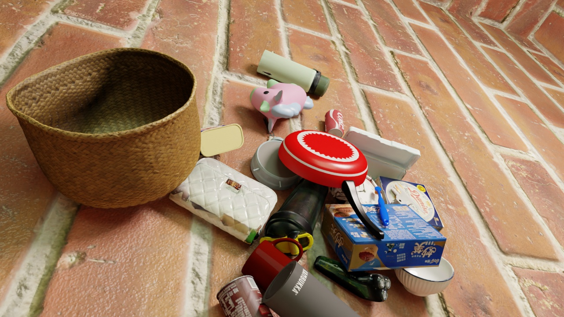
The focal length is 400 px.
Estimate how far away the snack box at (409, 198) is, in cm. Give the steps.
Endpoints: (375, 181), (439, 216)
Real size ≈ 18.2 cm
Apparent size = √((439 − 375)² + (216 − 181)²) = 73 px
Depth = focal length × real size ÷ apparent size = 400 × 18.2 ÷ 73 = 99.7 cm
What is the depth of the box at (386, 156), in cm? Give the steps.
Endpoints: (343, 135), (416, 161)
Real size ≈ 19.8 cm
Apparent size = √((416 − 343)² + (161 − 135)²) = 77 px
Depth = focal length × real size ÷ apparent size = 400 × 19.8 ÷ 77 = 102.9 cm
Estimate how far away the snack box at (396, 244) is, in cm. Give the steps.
Endpoints: (324, 237), (445, 237)
Real size ≈ 25.2 cm
Apparent size = 445 − 324 = 121 px
Depth = focal length × real size ÷ apparent size = 400 × 25.2 ÷ 121 = 83.3 cm
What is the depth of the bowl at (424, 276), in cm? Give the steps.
Endpoints: (399, 281), (453, 268)
Real size ≈ 11.4 cm
Apparent size = √((453 − 399)² + (281 − 268)²) = 56 px
Depth = focal length × real size ÷ apparent size = 400 × 11.4 ÷ 56 = 81.4 cm
